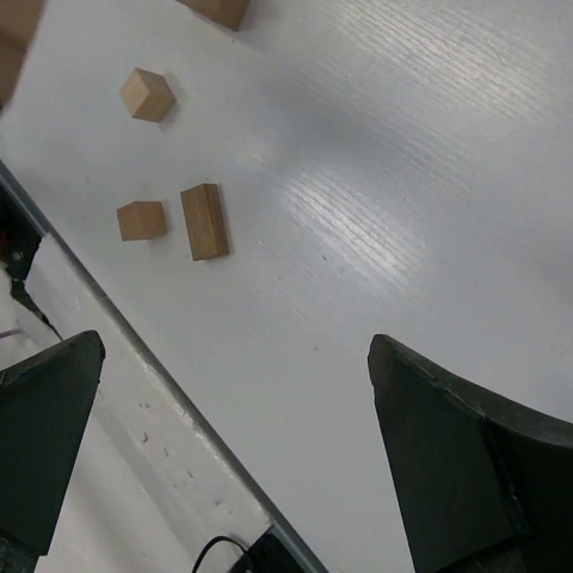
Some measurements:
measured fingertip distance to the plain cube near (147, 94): 301 mm.
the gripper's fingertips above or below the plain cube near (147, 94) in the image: Below.
